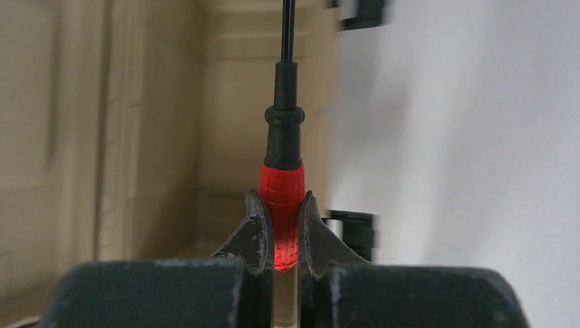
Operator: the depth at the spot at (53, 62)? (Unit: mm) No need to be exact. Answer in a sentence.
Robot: In this image, the depth of the spot at (53, 62) is roughly 291 millimeters.
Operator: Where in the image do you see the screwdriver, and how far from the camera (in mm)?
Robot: (282, 181), 118 millimeters
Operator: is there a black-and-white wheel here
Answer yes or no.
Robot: No
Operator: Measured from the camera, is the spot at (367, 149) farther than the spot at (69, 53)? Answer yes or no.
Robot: Yes
